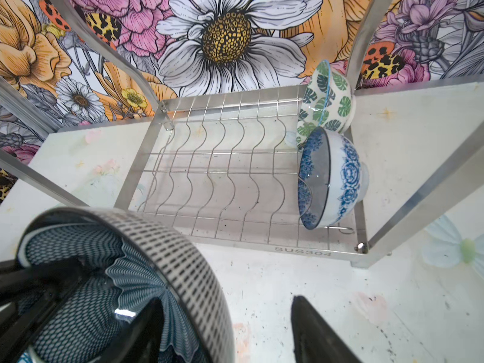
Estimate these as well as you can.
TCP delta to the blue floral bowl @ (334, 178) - 10.8 cm right, 0.9 cm up and 12.1 cm forward
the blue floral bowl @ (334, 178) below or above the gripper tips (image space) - above
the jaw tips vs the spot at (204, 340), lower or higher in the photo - higher
